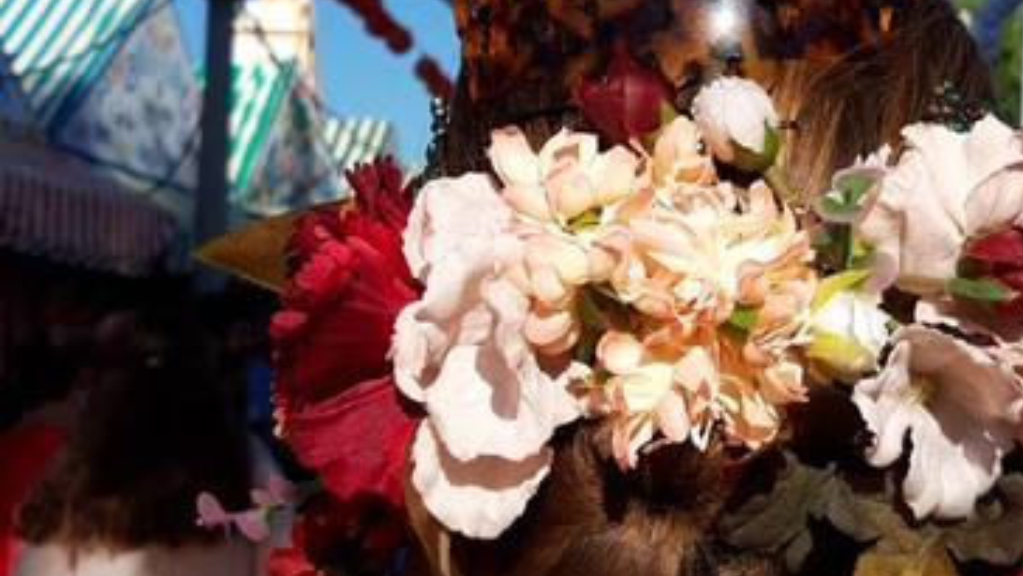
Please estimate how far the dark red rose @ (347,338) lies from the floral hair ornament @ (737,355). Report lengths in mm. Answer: 119 mm
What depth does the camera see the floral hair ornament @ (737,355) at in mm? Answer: 746 mm
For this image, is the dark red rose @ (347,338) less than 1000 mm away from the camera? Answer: Yes
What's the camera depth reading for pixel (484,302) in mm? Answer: 752 mm
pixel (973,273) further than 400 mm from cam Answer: Yes
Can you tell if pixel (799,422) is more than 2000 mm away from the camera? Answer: No
